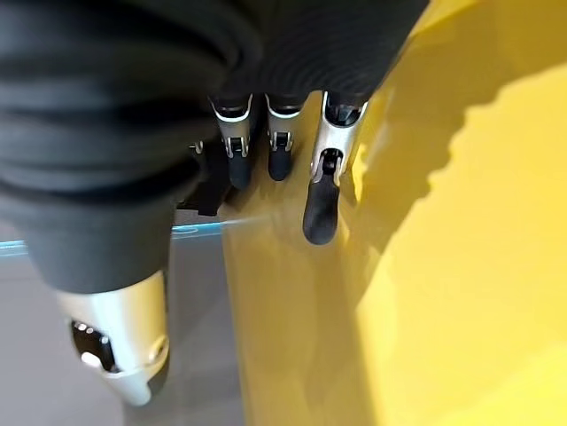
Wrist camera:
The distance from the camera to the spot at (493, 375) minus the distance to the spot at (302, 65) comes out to 1.2 inches.
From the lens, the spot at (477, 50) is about 3.7 inches away.
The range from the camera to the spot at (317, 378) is 7.8 inches.
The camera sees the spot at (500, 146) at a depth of 3.5 inches.
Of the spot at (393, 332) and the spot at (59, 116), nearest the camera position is the spot at (59, 116).
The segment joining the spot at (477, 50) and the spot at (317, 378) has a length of 7.8 inches.
